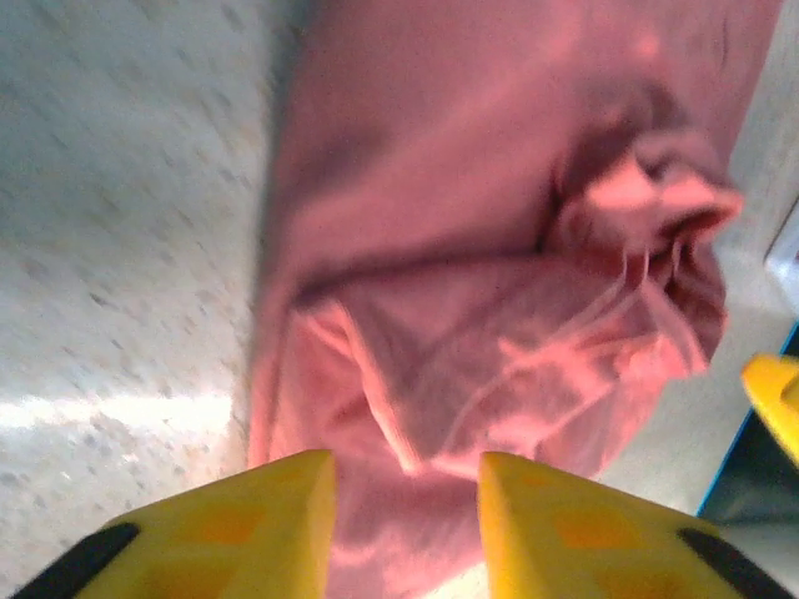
Is the robot's tool lined up with the pink cloth at 473,250, allowing 50 millimetres of error? True or false? true
